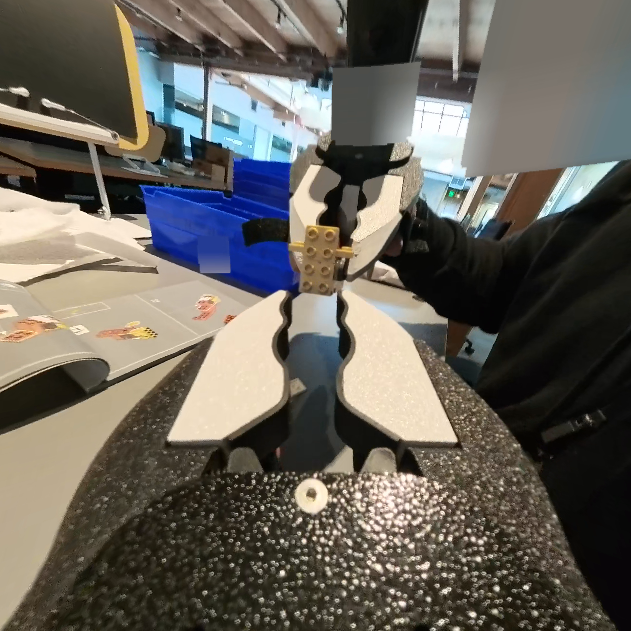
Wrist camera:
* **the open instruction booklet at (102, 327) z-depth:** 25.8 cm
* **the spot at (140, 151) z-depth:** 174.5 cm
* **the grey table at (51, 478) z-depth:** 14.6 cm
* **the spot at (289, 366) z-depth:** 28.0 cm
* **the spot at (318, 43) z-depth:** 454.8 cm
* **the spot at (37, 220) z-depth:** 33.4 cm
